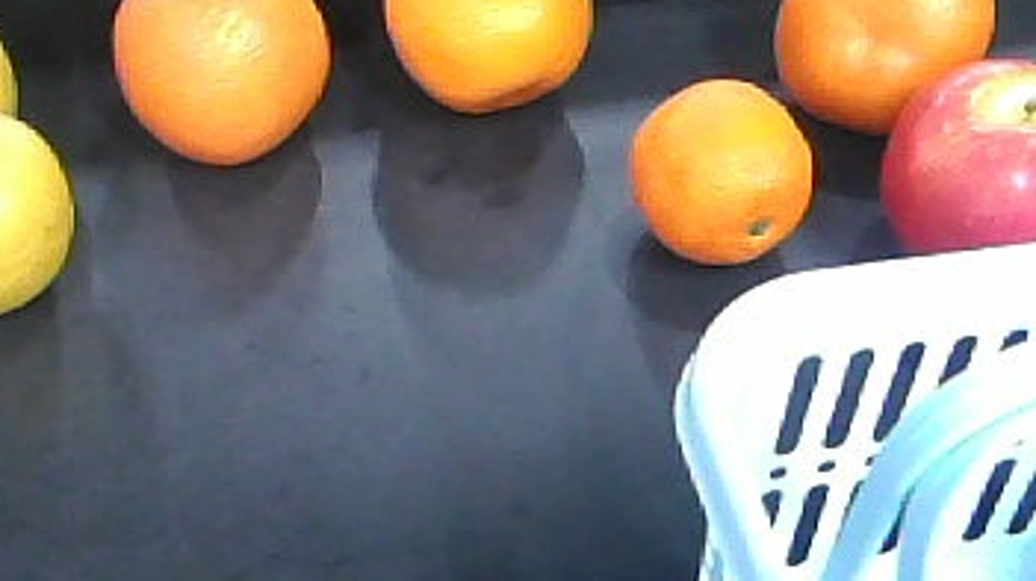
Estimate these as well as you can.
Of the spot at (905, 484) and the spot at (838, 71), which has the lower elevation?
The spot at (838, 71).
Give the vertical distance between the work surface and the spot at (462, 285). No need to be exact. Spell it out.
Zero millimetres.
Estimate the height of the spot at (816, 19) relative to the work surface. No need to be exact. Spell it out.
Sixty-one millimetres.
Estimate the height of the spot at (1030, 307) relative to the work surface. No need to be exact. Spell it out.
One hundred forty-one millimetres.
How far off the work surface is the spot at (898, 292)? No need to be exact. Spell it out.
One hundred fifty millimetres.
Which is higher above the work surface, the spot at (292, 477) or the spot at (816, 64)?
The spot at (816, 64).
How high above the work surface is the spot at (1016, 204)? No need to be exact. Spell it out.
Sixty-seven millimetres.
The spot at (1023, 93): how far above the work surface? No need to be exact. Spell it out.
Eighty-five millimetres.
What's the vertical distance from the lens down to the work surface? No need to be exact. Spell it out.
Four hundred fifty-one millimetres.
